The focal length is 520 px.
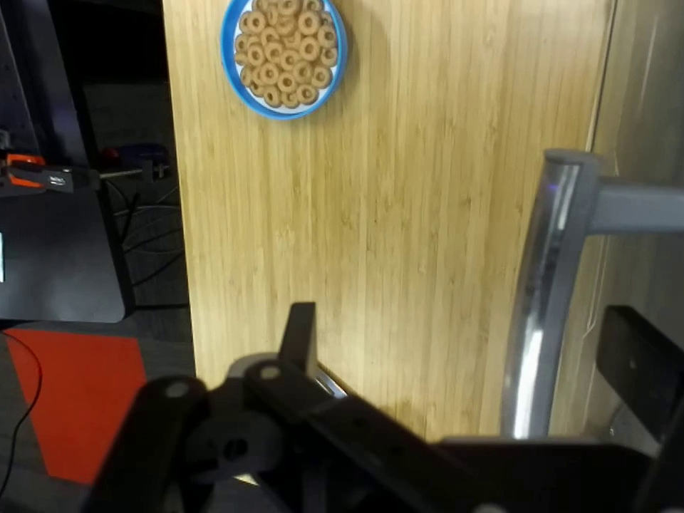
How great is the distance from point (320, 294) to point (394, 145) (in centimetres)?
15.0

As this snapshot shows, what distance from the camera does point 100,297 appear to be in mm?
527

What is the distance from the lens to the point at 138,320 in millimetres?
1504

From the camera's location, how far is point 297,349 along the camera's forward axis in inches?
5.06

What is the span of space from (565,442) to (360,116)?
0.34 meters

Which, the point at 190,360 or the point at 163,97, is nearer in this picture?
the point at 163,97

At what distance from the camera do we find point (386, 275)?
1.440 ft

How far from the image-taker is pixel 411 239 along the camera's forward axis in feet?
1.38

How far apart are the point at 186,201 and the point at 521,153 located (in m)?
0.31

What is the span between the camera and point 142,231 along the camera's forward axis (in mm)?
1334

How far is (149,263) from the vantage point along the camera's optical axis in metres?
1.36

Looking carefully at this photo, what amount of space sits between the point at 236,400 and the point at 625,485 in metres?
0.07

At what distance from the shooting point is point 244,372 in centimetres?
11.7

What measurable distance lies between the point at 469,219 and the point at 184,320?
3.891ft

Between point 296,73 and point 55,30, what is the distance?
0.24 meters

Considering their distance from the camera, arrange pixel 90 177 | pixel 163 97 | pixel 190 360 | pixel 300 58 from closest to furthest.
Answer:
pixel 300 58 < pixel 90 177 < pixel 163 97 < pixel 190 360

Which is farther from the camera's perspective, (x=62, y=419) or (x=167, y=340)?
(x=62, y=419)

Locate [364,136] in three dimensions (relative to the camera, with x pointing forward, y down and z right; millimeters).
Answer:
(411, -95, 18)

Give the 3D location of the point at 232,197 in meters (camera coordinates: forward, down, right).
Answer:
(0.480, -0.054, -0.099)

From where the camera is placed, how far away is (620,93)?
12.23 inches

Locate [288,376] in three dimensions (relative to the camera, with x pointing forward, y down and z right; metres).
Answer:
(0.114, 0.026, -0.012)

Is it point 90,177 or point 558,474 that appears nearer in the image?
point 558,474

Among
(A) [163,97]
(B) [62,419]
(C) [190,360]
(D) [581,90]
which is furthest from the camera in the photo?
(B) [62,419]
